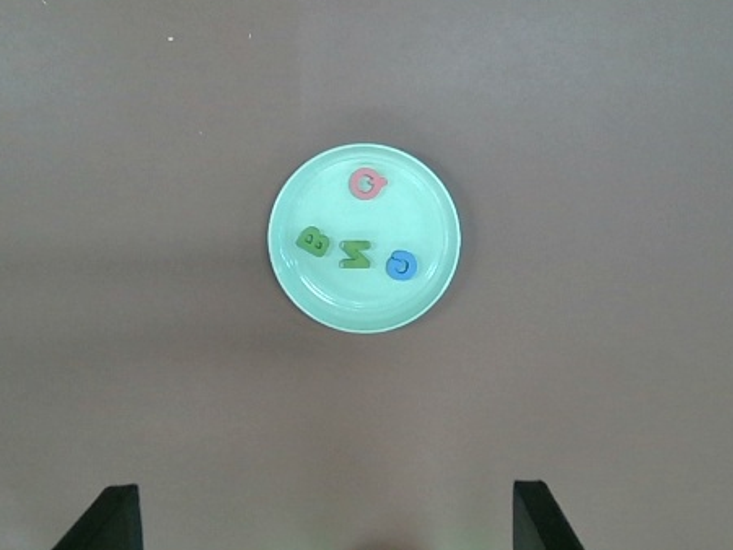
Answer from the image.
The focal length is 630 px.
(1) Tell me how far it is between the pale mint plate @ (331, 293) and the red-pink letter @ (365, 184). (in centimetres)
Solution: 12.3 cm
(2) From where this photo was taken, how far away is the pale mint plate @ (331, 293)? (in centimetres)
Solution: 68.3 cm
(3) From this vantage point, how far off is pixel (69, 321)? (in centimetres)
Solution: 70.8 cm
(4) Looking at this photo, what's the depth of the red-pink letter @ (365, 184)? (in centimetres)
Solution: 65.7 cm
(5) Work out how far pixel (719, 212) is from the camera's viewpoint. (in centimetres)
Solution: 65.3 cm
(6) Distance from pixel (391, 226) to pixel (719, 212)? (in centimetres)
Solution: 34.3 cm
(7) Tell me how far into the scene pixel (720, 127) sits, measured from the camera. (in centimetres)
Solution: 63.4 cm
